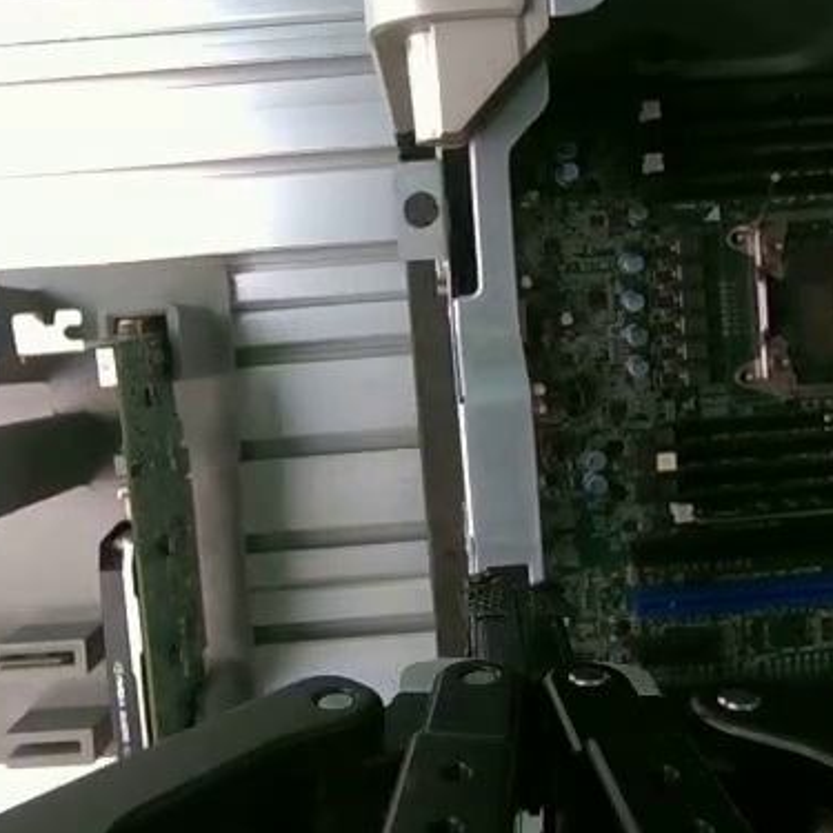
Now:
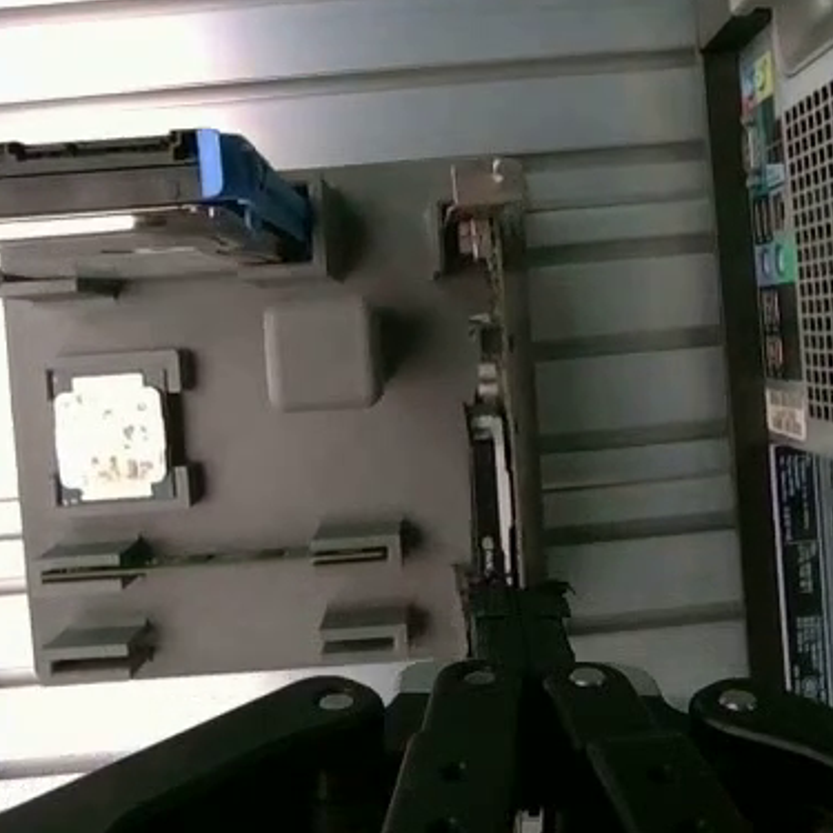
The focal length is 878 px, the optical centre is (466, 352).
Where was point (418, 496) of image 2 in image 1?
hidden
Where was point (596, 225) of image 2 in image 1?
[304, 326]
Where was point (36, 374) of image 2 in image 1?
out of view
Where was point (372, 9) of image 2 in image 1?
[81, 109]
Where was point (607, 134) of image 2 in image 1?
[315, 235]
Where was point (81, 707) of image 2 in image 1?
out of view
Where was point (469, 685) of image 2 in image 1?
on the gripper
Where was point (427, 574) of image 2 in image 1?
hidden
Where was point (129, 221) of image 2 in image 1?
out of view
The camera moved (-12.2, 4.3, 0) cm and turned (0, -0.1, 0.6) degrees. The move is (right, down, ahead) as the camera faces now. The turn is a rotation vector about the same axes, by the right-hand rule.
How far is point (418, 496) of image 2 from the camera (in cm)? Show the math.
Match in image 1: hidden, so can't triangulate
Depth by eye ~ 36.5 cm
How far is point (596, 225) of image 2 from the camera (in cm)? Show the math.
Match in image 1: (304, 326)
Lens distortion: small
With the camera's turn undone = (304, 326) rotated by (0, 0.1, -0.6) degrees = (305, 328)
Disparity in x = 305 - 596 = -291 px
Pixels from centre = 305 - 466 = -161 px
Depth = (focal length * move right - pixels from centre * move ahead) / disparity = (878 * (-12.2) - (-161) * 0) / (-291) = (-10711.6 - 0) / (-291) = -10711.6 / (-291) = 36.8 cm
